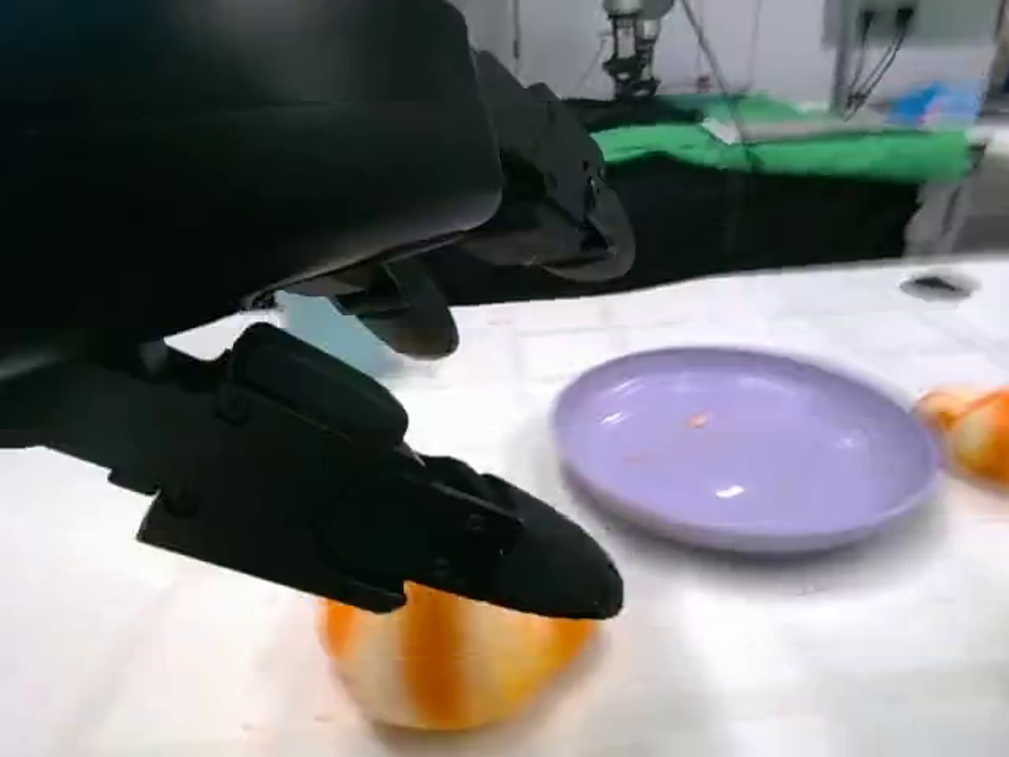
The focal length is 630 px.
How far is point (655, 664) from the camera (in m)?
0.234
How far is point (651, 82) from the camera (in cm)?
119.1
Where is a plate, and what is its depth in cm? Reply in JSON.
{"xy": [749, 458], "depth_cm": 34.6}
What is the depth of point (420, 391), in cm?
44.8
